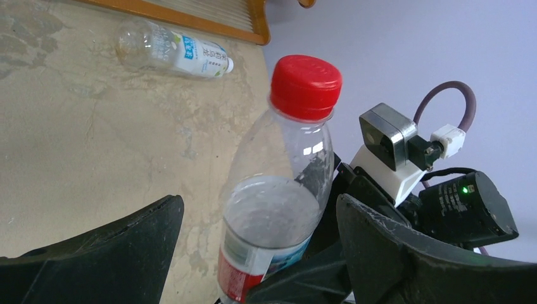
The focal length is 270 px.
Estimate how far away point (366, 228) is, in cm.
10.3
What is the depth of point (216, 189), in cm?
49.1
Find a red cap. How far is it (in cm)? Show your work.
Location: (306, 78)
Edge pixels: (271, 79), (338, 96)
Apparent span = sqrt((338 - 271)^2 + (96 - 79)^2) = 69 px
Physical span ≈ 3.1 cm
Distance from the camera = focal length * physical span / apparent span = 270 * 3.1 / 69 = 12.1 cm
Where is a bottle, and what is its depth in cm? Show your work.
Location: (275, 192)
Edge pixels: (231, 166), (327, 201)
Apparent span = sqrt((327 - 231)^2 + (201 - 166)^2) = 102 px
Physical span ≈ 6.1 cm
Distance from the camera = focal length * physical span / apparent span = 270 * 6.1 / 102 = 16.1 cm
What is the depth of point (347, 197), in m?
0.134
